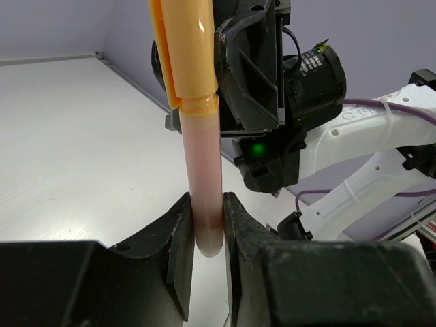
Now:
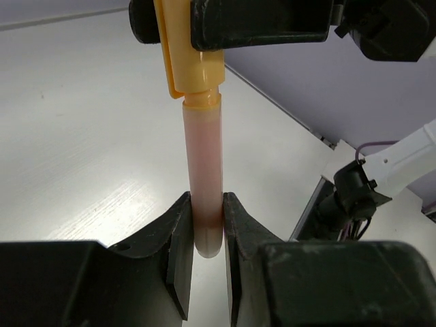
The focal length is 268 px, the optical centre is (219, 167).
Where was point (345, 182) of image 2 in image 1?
[287, 233]
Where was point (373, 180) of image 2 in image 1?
[309, 232]
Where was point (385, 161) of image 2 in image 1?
[318, 213]
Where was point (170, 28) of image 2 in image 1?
moved
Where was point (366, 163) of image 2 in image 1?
[303, 215]
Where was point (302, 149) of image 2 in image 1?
[248, 198]
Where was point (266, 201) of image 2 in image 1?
hidden
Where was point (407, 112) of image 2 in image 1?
[336, 164]
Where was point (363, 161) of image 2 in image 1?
[300, 213]
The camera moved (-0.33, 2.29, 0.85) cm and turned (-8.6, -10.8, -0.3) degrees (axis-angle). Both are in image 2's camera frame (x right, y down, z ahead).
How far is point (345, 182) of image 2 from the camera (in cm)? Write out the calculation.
Same point in image 1: (287, 233)
Lens distortion: small
Without the rotation = (287, 233) rotated by (8.6, 10.8, 0.3) degrees = (341, 195)
Parallax in y = 195 - 182 = 13 px
Pixels from centre = 195 - 167 = 28 px
Depth = (focal length * move down - pixels from centre * move ahead) / parallax = (268 * 2.29 - 28 * 0.85) / 13 = (613.72 - 23.8) / 13 = 589.92 / 13 = 45.4 cm
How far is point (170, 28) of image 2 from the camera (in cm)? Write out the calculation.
Same point in image 1: it moved, so can't triangulate
Estimated depth ≈ 8.4 cm
